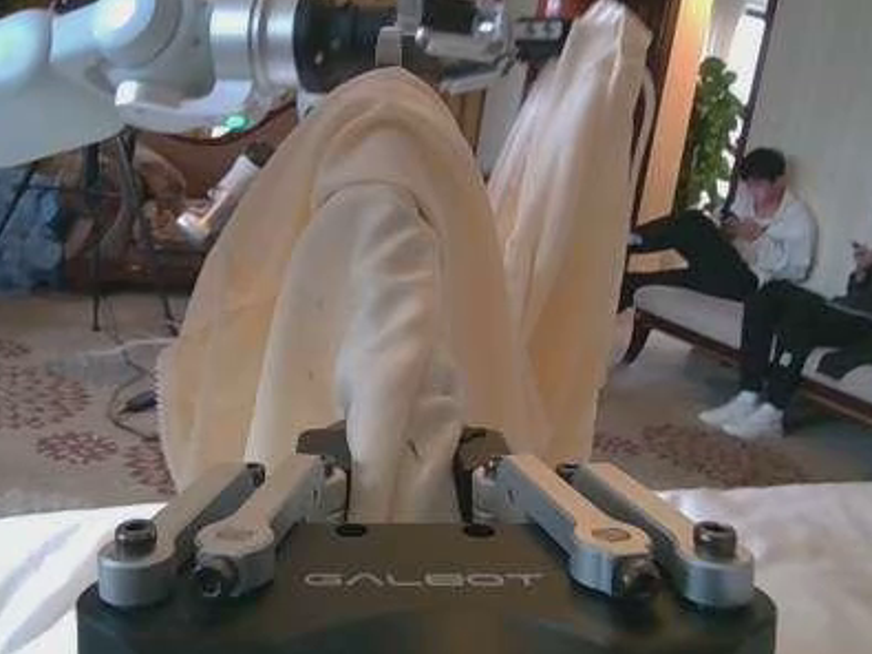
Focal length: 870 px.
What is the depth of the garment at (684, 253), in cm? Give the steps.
True size ≈ 37.4 cm
Endpoints: (681, 213), (688, 288)
Size in pixels = √((688 - 681)² + (288 - 213)²) = 75 px
Distance from the camera = focal length · true size / size in pixels = 870 · 37.4 / 75 = 433.8 cm
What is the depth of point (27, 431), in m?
2.404
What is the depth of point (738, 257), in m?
4.125
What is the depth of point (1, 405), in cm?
255.2
